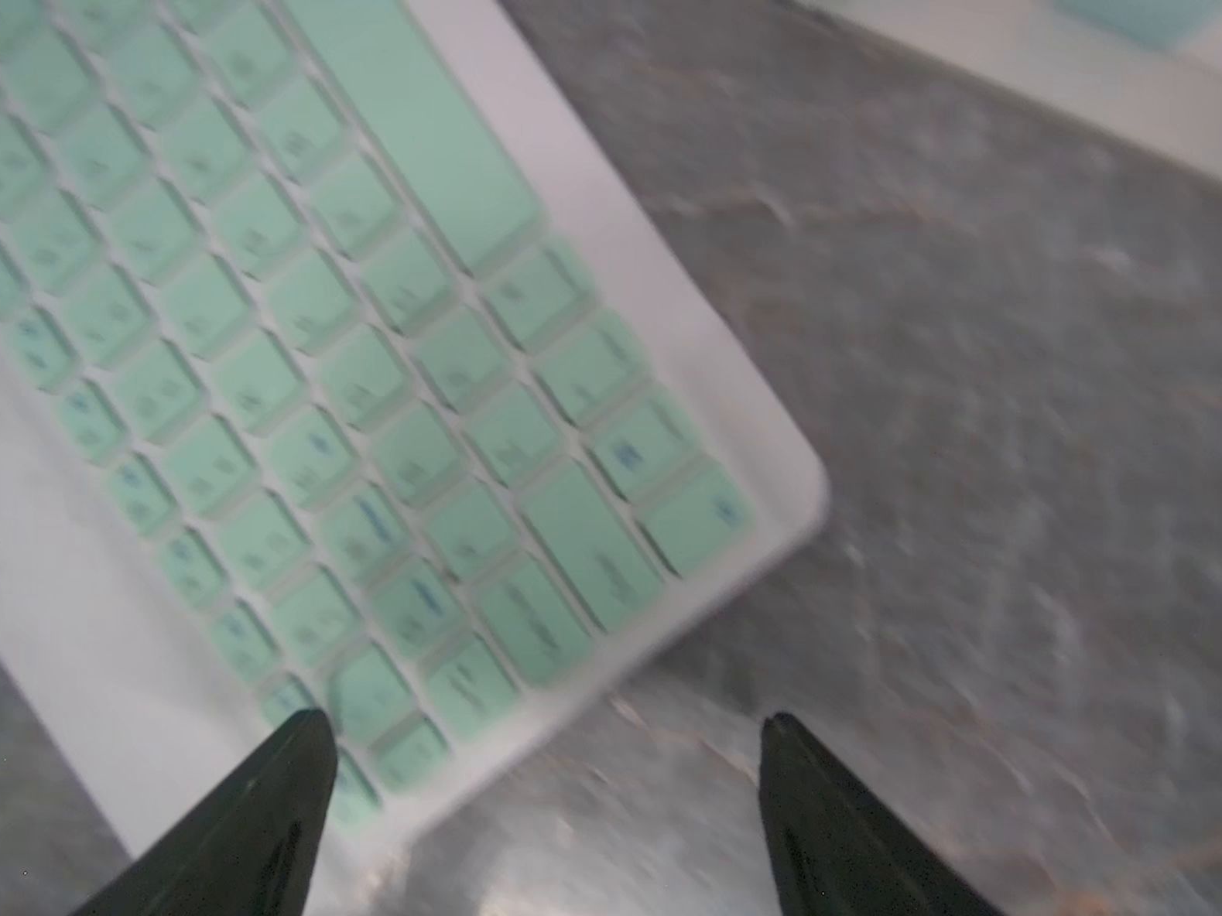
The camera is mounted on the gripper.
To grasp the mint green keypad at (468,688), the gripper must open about 1.5 cm.
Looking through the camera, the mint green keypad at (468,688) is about 10.3 cm away.
